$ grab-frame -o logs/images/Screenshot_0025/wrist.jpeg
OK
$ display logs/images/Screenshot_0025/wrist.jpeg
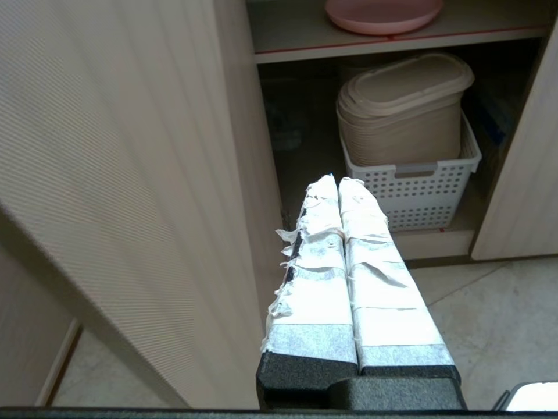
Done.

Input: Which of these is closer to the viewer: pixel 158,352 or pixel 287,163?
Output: Pixel 158,352.
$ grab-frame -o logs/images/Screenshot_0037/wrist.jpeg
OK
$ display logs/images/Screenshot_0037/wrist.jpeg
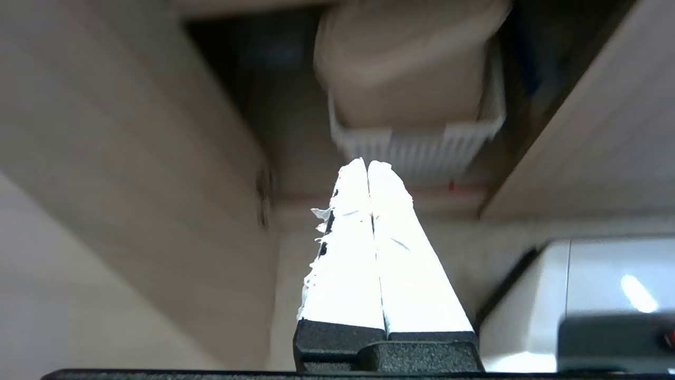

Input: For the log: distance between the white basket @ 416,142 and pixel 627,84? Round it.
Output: 27 centimeters.
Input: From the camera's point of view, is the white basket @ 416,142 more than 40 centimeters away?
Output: Yes.
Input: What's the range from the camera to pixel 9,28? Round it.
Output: 20 centimeters.
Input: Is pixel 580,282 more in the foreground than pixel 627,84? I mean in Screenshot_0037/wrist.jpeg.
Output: No.
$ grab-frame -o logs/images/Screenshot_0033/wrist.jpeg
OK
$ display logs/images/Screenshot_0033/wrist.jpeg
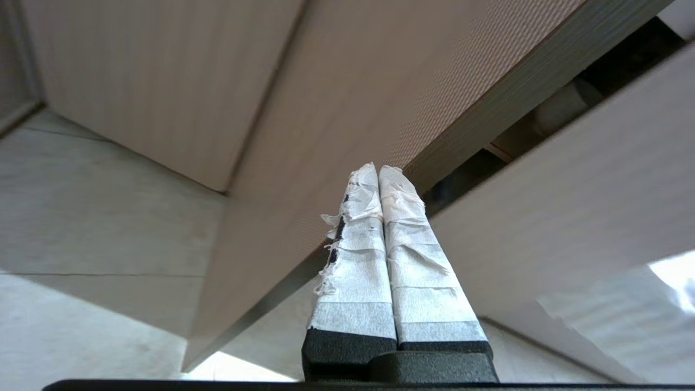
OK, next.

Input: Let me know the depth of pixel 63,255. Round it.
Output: 69 centimeters.
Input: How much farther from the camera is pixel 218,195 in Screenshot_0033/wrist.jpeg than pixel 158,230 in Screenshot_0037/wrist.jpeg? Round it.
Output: 57 centimeters.
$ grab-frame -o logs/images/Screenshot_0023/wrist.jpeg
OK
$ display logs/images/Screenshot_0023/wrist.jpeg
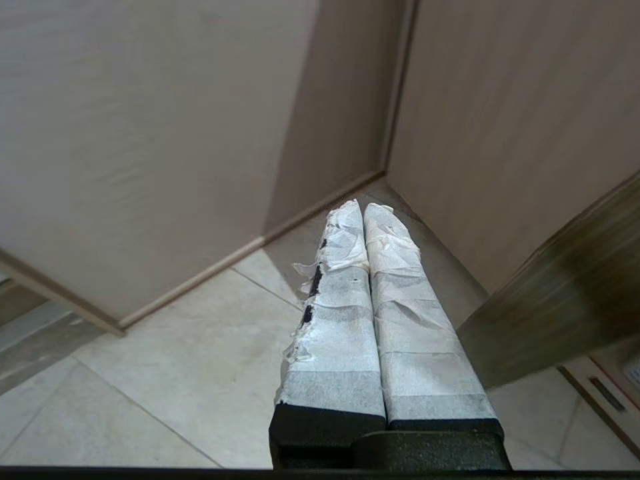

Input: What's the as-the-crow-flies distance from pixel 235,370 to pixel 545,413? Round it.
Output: 62 centimeters.
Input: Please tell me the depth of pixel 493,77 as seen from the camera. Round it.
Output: 54 centimeters.
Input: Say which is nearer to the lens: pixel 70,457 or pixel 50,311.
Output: Pixel 70,457.
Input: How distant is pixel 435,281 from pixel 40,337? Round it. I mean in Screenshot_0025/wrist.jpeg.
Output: 82 centimeters.
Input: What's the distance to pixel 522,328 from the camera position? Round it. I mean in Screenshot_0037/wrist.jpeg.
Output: 44 centimeters.
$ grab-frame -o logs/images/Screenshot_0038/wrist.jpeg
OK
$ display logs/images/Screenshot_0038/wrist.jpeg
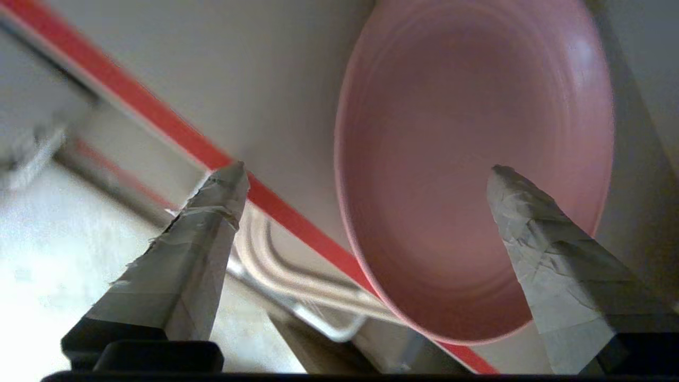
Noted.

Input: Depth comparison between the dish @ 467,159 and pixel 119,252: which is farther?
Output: Pixel 119,252.
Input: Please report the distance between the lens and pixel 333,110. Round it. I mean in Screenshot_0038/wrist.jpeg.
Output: 14 centimeters.
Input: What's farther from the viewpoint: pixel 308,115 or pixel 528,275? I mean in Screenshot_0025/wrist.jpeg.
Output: Pixel 308,115.
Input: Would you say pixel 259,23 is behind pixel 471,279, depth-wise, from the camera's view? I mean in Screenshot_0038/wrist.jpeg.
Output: No.
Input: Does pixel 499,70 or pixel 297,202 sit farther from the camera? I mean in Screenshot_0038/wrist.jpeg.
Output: Pixel 499,70.
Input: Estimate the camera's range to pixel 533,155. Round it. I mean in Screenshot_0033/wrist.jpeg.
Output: 58 centimeters.
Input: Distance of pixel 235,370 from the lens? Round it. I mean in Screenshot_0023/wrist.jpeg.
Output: 87 centimeters.
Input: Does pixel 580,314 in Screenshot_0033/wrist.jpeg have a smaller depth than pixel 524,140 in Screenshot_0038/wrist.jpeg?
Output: No.
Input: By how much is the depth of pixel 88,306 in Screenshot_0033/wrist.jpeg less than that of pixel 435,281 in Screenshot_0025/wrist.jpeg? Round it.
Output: 16 centimeters.
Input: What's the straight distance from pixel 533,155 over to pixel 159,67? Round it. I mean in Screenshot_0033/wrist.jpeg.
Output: 64 centimeters.
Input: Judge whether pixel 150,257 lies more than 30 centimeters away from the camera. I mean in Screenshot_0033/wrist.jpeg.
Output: Yes.
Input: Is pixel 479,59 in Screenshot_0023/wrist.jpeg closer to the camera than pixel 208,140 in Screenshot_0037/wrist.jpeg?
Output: No.
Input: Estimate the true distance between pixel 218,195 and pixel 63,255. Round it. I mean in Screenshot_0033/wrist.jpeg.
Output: 34 centimeters.
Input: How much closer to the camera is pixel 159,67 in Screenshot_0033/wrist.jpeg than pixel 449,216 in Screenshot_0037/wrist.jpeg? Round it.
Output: 14 centimeters.
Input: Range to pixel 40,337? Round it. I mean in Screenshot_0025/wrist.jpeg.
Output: 75 centimeters.
